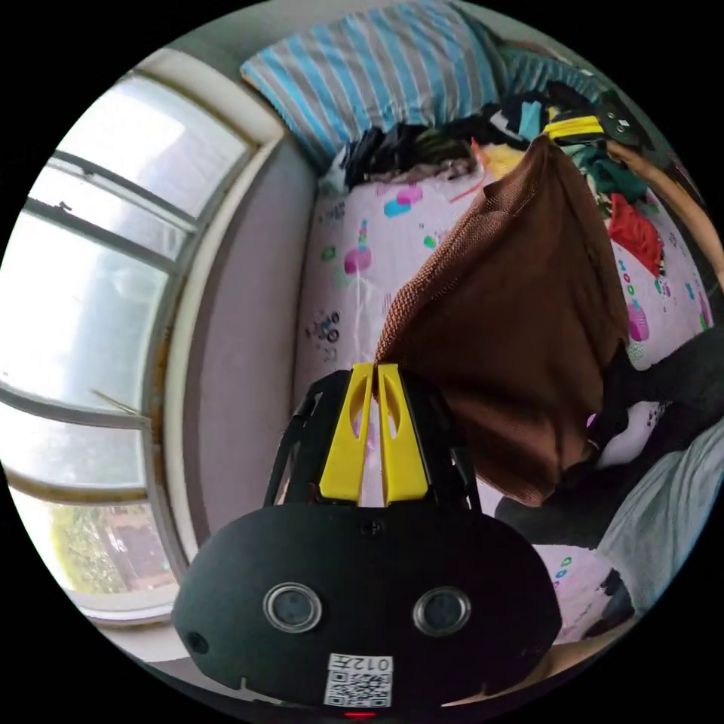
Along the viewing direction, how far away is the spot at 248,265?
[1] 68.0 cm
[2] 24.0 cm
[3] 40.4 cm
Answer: [1]
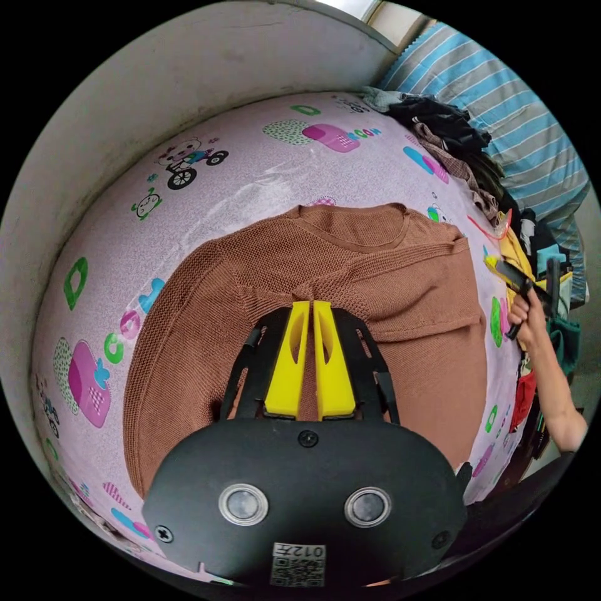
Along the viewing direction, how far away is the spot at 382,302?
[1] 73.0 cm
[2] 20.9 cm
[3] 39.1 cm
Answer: [2]
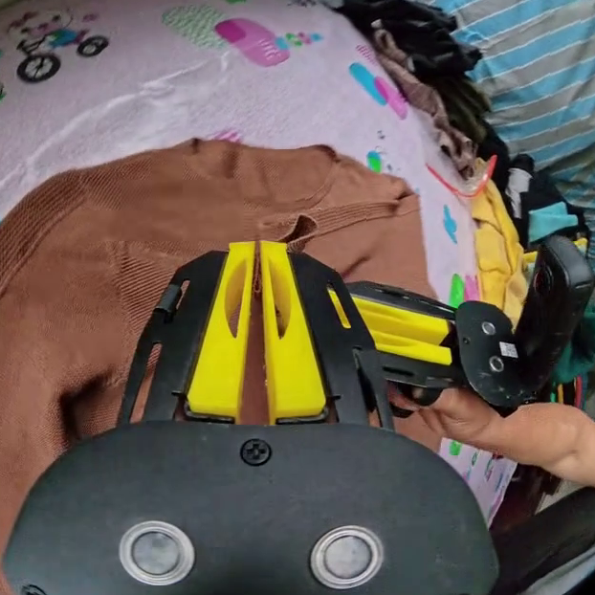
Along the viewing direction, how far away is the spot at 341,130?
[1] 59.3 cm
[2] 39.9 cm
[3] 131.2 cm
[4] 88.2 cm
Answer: [2]
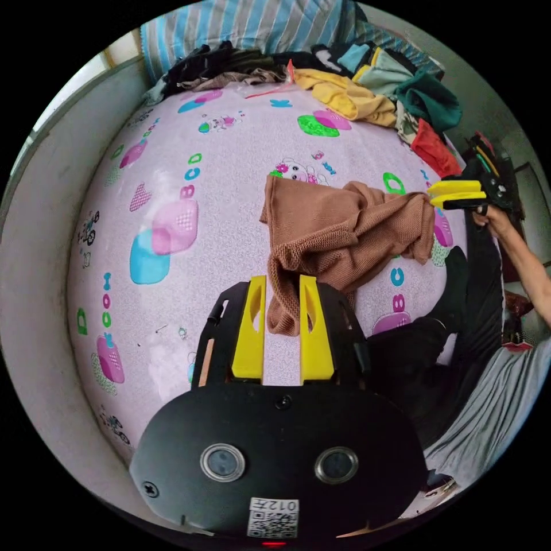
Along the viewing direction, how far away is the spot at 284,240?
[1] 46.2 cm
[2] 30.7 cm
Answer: [2]
